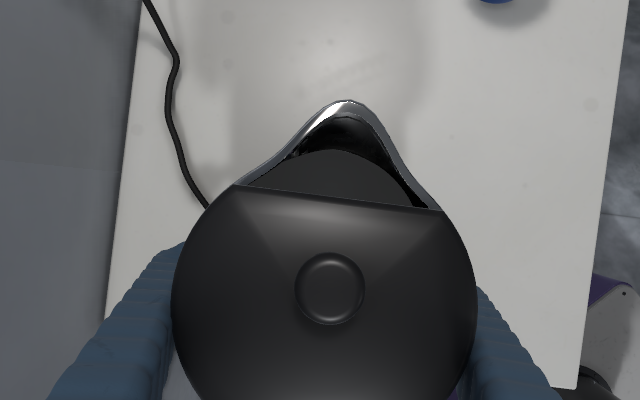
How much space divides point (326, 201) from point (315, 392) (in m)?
0.071

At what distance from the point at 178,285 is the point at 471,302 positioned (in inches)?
4.35

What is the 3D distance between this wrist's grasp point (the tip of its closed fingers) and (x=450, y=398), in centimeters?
92.3

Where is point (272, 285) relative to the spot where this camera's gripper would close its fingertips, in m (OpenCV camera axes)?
(-0.016, -0.029, -0.130)

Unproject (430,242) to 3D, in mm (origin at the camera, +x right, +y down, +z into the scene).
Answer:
(41, 16, 169)

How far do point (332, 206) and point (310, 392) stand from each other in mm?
69

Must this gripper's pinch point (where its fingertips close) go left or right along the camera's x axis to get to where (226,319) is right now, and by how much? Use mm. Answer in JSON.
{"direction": "left", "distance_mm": 33}

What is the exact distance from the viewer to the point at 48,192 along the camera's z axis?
0.320 metres

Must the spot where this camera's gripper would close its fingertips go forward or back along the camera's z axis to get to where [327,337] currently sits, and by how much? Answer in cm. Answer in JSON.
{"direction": "back", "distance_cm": 13.0}

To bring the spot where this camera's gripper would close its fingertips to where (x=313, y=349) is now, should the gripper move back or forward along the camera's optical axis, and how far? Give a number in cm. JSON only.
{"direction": "back", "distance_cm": 13.0}

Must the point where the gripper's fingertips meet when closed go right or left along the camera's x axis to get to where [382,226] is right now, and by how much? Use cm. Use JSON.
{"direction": "right", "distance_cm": 2.5}

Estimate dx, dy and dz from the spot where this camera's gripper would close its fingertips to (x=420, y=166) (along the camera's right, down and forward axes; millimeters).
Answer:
(95, -92, 128)

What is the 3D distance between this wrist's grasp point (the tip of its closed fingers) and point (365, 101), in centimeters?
20.3

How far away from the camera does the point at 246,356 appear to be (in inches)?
6.62

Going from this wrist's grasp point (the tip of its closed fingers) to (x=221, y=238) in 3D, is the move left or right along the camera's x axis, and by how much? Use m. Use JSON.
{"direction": "left", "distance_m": 0.035}

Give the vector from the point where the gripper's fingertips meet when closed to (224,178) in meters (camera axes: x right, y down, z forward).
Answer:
(-0.087, -0.081, 0.128)

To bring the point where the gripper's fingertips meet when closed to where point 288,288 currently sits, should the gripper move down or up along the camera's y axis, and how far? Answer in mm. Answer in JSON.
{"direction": "up", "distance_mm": 28}

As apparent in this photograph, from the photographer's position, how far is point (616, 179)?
1246 mm

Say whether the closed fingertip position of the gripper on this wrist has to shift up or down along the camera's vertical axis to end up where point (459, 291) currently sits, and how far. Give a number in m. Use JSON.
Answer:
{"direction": "up", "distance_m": 0.026}

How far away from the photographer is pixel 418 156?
42.5cm
